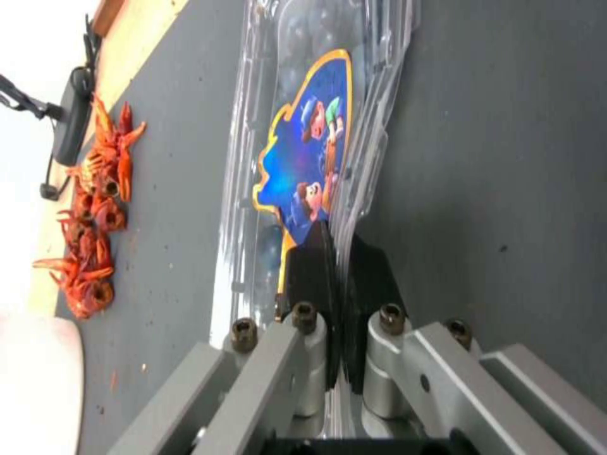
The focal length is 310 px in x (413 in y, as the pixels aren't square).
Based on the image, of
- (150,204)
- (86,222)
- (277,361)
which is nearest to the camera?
(277,361)

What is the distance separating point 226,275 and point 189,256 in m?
0.057

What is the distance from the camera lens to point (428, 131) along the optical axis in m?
0.132

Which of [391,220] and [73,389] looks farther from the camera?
[73,389]

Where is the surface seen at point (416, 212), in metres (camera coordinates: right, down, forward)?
(0.047, -0.006, 0.130)

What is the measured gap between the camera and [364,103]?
139 millimetres

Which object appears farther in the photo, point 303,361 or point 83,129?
point 83,129

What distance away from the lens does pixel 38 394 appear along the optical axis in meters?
0.320

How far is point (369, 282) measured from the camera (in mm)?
104

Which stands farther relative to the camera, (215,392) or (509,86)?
(509,86)

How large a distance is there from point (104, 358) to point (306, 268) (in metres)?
0.325

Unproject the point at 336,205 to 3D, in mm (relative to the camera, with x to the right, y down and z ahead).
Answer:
(14, -9, 133)

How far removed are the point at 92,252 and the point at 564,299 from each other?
16.44 inches

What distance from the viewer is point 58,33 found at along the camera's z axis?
24.58 inches

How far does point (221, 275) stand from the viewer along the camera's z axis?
21.1 cm

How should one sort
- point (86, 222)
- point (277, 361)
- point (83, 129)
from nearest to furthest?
point (277, 361) → point (86, 222) → point (83, 129)

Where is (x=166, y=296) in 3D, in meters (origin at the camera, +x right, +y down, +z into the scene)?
(-0.117, 0.041, 0.260)

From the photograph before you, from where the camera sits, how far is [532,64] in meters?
0.110

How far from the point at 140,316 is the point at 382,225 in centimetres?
24.8

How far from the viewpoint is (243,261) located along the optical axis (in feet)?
0.635

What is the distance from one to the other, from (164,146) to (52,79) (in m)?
0.643

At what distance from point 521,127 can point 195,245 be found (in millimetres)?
214

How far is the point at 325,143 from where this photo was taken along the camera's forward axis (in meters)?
0.146
